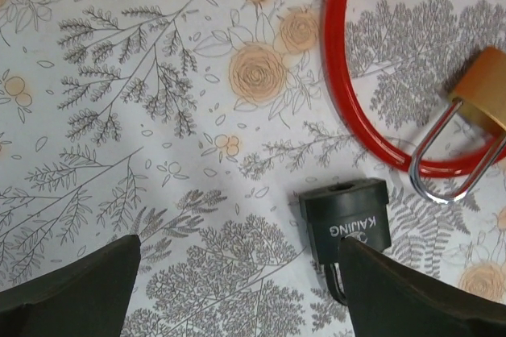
If this image were displayed mirrored, would the brass padlock show up on the right or left half?
A: right
B: left
B
Would turning the camera right swing it toward or away from the floral cloth at <110, 118>?
A: toward
B: away from
B
If only the right half of the picture were kept, would the brass padlock be cropped out?
A: yes
B: no
B
